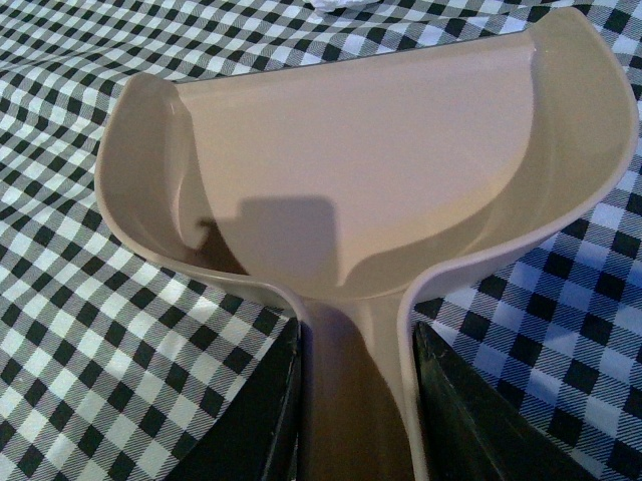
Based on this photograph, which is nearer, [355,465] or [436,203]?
[355,465]

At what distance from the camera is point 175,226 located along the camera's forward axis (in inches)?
7.09

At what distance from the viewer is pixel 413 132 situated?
0.581 ft

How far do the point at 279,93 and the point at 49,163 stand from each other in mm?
170

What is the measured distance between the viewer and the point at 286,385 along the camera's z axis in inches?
2.92

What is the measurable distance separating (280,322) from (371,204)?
6.6 cm

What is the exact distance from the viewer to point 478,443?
64 millimetres

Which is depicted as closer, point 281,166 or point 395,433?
point 395,433

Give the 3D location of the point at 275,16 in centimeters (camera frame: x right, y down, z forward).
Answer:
(-3.2, -16.5, 28.5)

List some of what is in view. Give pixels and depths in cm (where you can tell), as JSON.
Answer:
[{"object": "empty pan", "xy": [371, 159], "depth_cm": 17.7}, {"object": "trash", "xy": [337, 5]}]

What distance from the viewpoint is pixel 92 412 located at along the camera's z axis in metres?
0.181

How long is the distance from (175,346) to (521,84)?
7.70 inches

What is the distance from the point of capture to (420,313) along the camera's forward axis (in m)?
0.173

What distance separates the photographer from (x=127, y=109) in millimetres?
178

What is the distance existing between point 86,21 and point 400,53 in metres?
0.306

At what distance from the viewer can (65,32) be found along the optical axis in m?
0.344

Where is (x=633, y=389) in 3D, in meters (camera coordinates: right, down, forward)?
(0.115, 0.053, 0.146)

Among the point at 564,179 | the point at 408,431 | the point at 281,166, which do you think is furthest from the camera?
the point at 281,166
